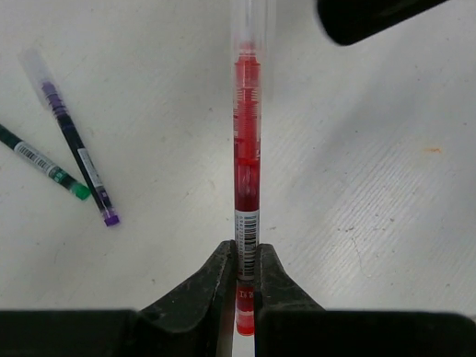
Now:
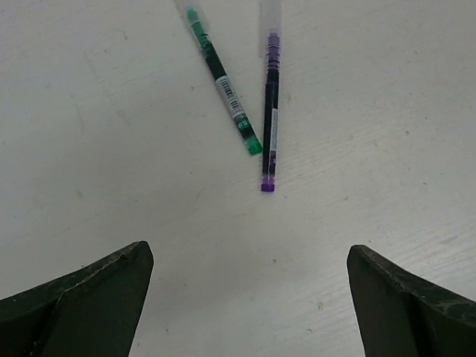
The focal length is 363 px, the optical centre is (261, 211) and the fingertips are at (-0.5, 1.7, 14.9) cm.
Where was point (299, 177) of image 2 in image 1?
[137, 196]
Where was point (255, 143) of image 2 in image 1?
[80, 188]
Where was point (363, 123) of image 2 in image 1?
[168, 121]
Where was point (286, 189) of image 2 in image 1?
[131, 212]
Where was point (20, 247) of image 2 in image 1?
out of view
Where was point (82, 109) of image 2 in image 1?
out of view
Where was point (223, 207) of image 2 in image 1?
[83, 258]
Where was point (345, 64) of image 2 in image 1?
[126, 78]
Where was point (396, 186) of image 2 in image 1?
[223, 160]
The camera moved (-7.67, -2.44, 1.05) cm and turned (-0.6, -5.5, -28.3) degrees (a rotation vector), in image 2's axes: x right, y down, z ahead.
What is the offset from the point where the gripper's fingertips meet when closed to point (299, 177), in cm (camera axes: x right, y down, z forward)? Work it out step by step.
Match in image 1: (137, 196)
Lens distortion: small
Corrected for the turn = (137, 196) rotated by (0.6, 5.5, 28.3) degrees = (195, 145)
Disparity in x = 195 - 299 = -104 px
Pixels from centre = 195 - 261 = -66 px
Depth = (focal length * move right - pixels from centre * move ahead) / disparity = (363 * (-7.67) - (-66) * 1.05) / (-104) = (-2784.21 - (-69.3)) / (-104) = -2714.91 / (-104) = 26.1 cm
Right of the camera = (x - centre x) * depth / focal length = (299 - 261) * 26.1 / 363 = 2.7 cm
Down from the camera = (y - centre y) * depth / focal length = (177 - 211) * 26.1 / 363 = -2.4 cm
From the fingertips = (right, down, depth) - fingertips = (2.7, -2.4, 26.1) - (-0.5, 1.7, 14.9) = (3.2, -4.1, 11.2) cm
Between the fingers? no
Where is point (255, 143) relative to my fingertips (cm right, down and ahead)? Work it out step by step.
Match in image 1: (80, 188)
Lens distortion: small
Corrected for the turn = (80, 188) rotated by (0.6, 5.5, 28.3) degrees = (152, 113)
Disparity in x = 152 - 255 = -103 px
Pixels from centre = 152 - 261 = -109 px
Depth = (focal length * move right - pixels from centre * move ahead) / disparity = (363 * (-7.67) - (-109) * 1.05) / (-103) = (-2784.21 - (-114.45)) / (-103) = -2669.76 / (-103) = 25.9 cm
Right of the camera = (x - centre x) * depth / focal length = (255 - 261) * 25.9 / 363 = -0.4 cm
Down from the camera = (y - centre y) * depth / focal length = (143 - 211) * 25.9 / 363 = -4.9 cm
From the fingertips = (right, down, depth) - fingertips = (-0.4, -4.9, 25.9) - (-0.5, 1.7, 14.9) = (0.1, -6.6, 11.0) cm
Between the fingers? no
